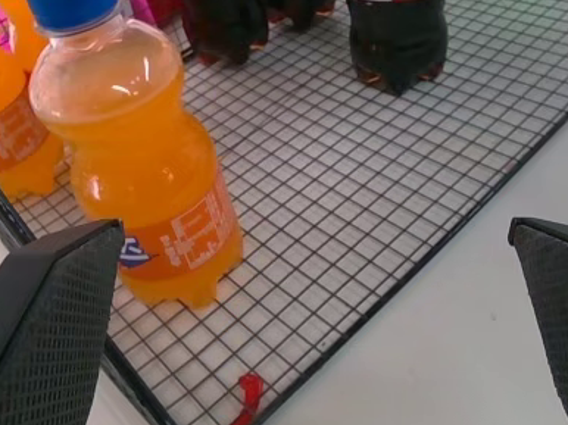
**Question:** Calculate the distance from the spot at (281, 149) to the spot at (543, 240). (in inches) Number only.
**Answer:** 10.3

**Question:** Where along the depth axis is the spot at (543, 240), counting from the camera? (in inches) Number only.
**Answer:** 3.8

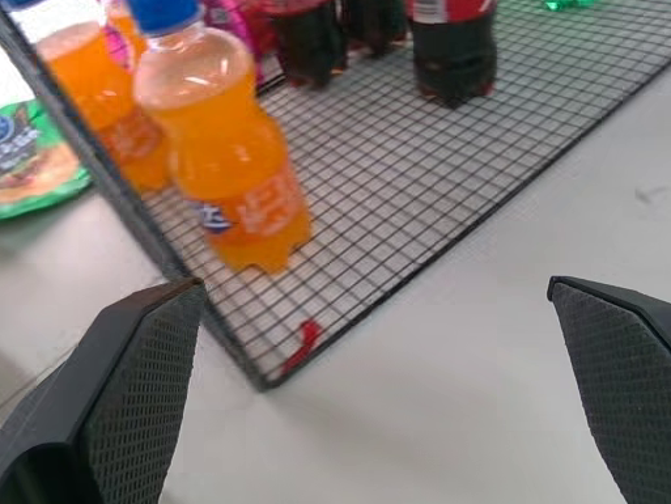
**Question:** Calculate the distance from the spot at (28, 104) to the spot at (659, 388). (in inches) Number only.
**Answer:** 22.7

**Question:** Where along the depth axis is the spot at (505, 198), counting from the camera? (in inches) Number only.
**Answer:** 11.9

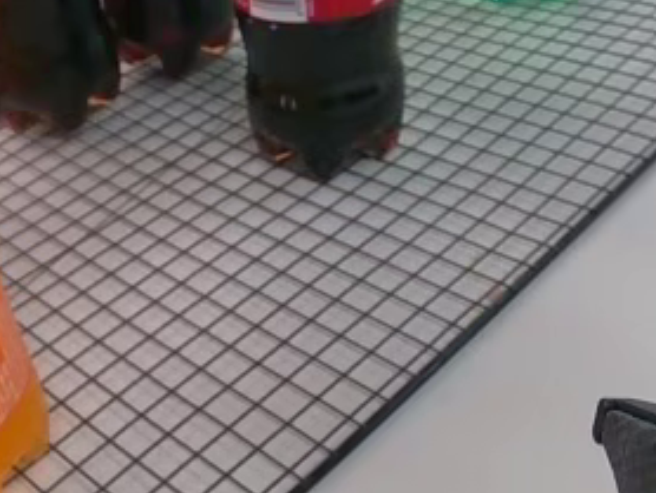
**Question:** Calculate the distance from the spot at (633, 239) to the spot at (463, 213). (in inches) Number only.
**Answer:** 2.2

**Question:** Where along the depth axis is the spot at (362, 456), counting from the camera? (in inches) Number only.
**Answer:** 10.2

